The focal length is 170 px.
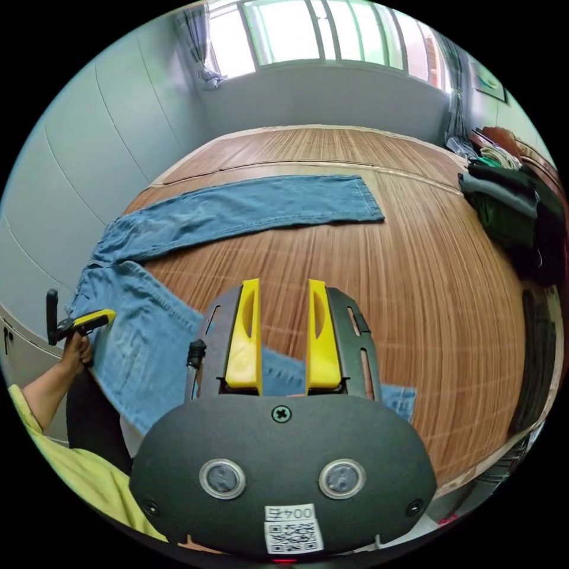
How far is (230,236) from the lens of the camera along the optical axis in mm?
360

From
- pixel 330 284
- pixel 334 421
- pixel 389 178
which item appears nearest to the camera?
pixel 334 421

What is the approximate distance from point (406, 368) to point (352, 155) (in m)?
0.740

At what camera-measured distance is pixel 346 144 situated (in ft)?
1.927

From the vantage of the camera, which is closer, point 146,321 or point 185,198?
point 146,321

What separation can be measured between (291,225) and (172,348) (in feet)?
1.152

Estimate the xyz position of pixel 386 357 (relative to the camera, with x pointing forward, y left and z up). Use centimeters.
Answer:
(21.1, -15.6, -10.5)

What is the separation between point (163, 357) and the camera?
0.250 m

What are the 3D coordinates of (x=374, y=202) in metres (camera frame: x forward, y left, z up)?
(0.361, -0.237, 0.221)

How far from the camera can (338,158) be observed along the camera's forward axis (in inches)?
19.89

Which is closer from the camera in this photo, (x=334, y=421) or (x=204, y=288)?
(x=334, y=421)

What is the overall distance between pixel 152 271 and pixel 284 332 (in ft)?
1.231

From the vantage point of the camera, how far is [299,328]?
0.253 meters

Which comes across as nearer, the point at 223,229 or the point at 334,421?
the point at 334,421

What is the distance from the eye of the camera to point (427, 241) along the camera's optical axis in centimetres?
29.2

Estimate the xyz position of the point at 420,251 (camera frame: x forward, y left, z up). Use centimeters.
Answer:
(28.3, -29.8, 7.8)

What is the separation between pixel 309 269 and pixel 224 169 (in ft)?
1.977

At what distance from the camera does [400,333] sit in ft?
0.729

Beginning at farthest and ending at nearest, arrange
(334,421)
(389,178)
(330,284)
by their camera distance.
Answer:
(389,178)
(330,284)
(334,421)

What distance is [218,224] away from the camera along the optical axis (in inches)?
15.20

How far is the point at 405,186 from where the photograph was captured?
39.4cm

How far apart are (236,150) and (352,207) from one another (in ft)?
2.440

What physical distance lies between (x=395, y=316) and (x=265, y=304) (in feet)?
0.721
